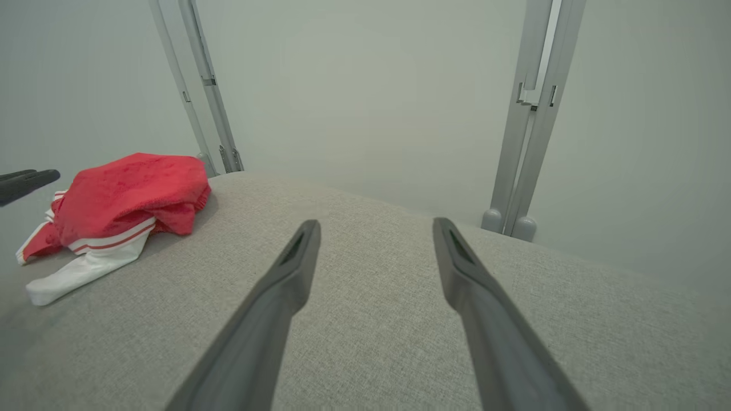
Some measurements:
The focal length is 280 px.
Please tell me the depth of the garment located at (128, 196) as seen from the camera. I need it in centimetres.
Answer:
32.5
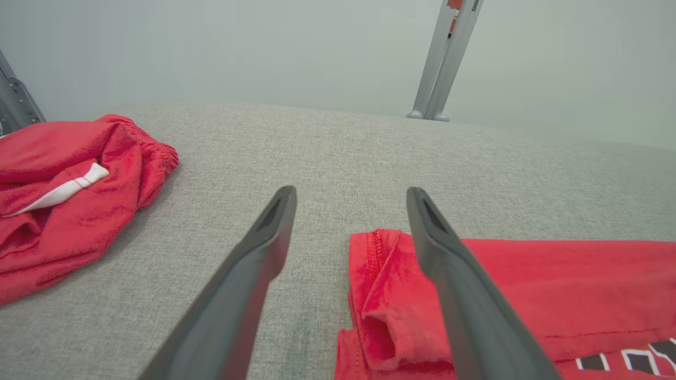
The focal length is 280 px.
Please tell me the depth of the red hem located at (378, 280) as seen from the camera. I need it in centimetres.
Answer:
16.4
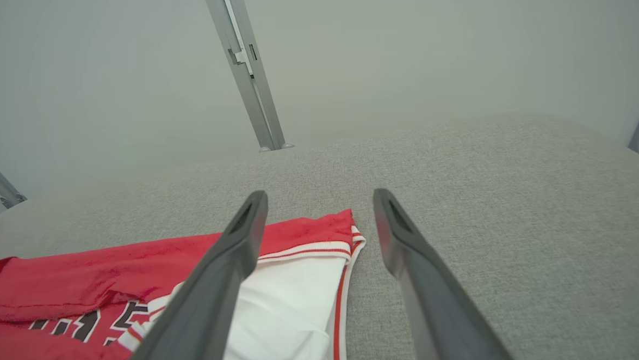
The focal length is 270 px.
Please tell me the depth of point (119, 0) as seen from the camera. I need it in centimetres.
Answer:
56.6
